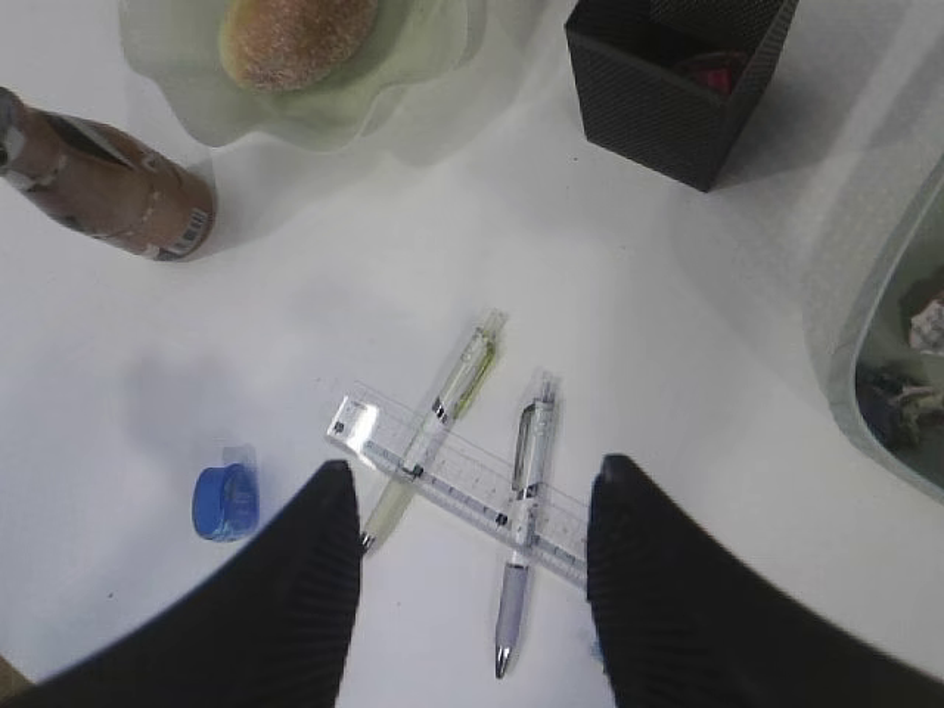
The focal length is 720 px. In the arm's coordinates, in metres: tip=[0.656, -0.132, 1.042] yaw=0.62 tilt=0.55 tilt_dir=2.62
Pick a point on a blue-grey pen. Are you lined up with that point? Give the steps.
Blue-grey pen: at (533, 453)
Where the gripper would land: (584, 410)
Gap right in the image ≈ -0.026 m
Gap up in the image ≈ -0.022 m
Image right, in the arm's axes = (cos(yaw), sin(yaw)) = (cos(0.62), sin(0.62)) = (0.814, 0.581)
Image up, in the arm's axes = (-sin(yaw), cos(yaw)) = (-0.581, 0.814)
Move = gap right × image right + gap up × image up = -0.026 × (0.814, 0.581) + (-0.022) × (-0.581, 0.814) = (-0.008, -0.033) m
Target = tip + move = (0.656, -0.132) + (-0.008, -0.033) = (0.648, -0.165) m
Length of the move = √((-0.008)² + (-0.033)²) = 0.034 m
Lined up (within 0.02 m)? 0.034 ≥ 0.02, so no
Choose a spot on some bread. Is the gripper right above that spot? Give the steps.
Bread: at (280, 44)
Where the gripper would land: (584, 410)
Gap right in the image ≈ -0.154 m
Gap up in the image ≈ 0.194 m
Image right, in the arm's axes = (cos(yaw), sin(yaw)) = (cos(0.62), sin(0.62)) = (0.814, 0.581)
Image up, in the arm's axes = (-sin(yaw), cos(yaw)) = (-0.581, 0.814)
Move = gap right × image right + gap up × image up = -0.154 × (0.814, 0.581) + 0.194 × (-0.581, 0.814) = (-0.238, 0.068) m
Target = tip + move = (0.656, -0.132) + (-0.238, 0.068) = (0.418, -0.064) m
Length of the move = √((-0.238)² + 0.068²) = 0.248 m
Lined up (within 0.02 m)? 0.248 ≥ 0.02, so no
